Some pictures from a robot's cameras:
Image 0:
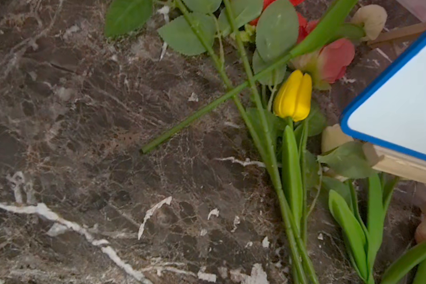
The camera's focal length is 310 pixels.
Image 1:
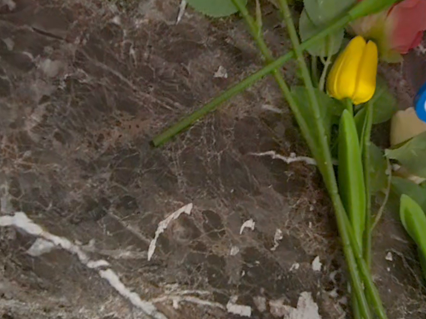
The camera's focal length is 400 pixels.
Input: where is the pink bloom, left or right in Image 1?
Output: Right.
